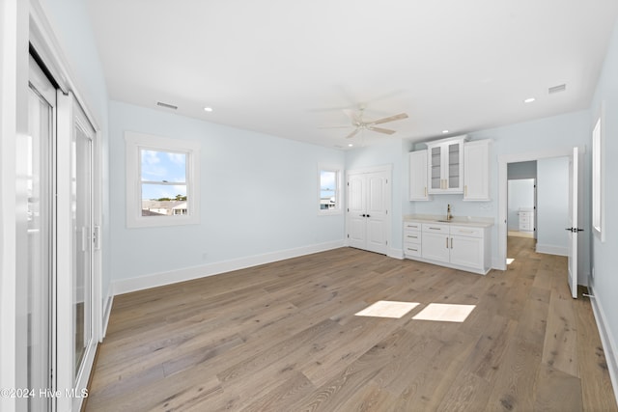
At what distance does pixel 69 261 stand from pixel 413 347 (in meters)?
2.59

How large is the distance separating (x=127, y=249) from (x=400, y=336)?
11.9 ft

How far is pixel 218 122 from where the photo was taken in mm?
4078

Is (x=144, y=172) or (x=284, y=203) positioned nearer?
(x=144, y=172)

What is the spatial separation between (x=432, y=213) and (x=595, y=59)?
344 centimetres

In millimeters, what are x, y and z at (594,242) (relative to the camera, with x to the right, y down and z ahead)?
(3665, 471, 3057)

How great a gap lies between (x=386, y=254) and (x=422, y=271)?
122 cm

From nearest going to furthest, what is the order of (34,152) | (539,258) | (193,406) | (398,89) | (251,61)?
(34,152) → (193,406) → (251,61) → (398,89) → (539,258)

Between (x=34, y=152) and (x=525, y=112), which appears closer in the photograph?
(x=34, y=152)

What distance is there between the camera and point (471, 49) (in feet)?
6.90

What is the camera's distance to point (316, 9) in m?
1.69

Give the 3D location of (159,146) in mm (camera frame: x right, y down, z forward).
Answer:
(-2247, -902, 3584)

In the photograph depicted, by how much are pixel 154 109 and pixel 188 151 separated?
2.41ft

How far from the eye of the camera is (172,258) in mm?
3705

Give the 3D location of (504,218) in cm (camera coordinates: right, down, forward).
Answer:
(349, 22, 425)

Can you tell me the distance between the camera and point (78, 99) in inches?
59.2

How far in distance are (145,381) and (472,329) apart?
292cm

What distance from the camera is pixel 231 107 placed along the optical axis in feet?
11.3

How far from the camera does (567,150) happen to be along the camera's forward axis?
363 centimetres

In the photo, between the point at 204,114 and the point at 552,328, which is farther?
the point at 204,114

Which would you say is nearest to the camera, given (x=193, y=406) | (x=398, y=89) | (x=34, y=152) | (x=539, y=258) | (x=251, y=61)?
(x=34, y=152)

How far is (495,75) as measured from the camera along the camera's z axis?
2520 millimetres

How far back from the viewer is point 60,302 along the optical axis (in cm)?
131
